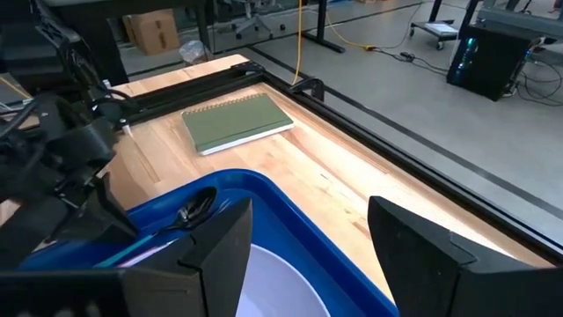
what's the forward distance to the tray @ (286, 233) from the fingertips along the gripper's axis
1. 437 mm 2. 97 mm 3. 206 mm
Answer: 3
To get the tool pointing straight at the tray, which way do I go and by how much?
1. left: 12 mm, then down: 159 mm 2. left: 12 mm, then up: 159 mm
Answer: 1
